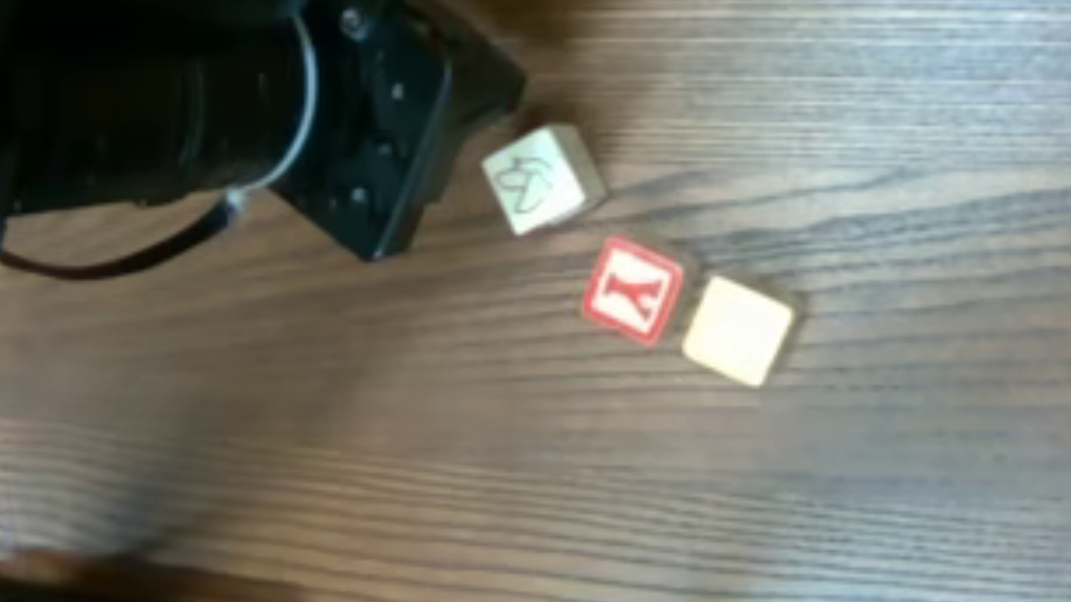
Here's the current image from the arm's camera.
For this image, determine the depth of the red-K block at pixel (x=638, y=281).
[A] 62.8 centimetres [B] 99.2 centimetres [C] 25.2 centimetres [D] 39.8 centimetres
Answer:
D
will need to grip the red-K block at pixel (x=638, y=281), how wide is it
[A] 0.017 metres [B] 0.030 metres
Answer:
B
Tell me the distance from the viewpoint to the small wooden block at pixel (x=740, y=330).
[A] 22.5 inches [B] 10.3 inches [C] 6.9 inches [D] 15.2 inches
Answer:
D
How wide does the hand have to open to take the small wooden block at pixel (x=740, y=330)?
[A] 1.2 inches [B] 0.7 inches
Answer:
A
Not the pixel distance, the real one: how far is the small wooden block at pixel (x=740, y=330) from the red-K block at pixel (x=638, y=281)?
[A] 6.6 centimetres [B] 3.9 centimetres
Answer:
B
